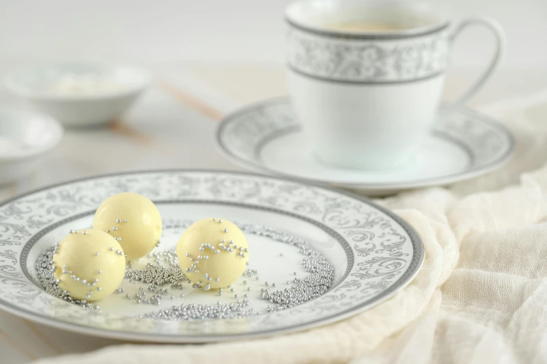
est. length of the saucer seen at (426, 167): 0.15 m.
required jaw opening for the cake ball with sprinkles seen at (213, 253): 0.03 m.
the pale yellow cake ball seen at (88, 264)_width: 0.03 m.
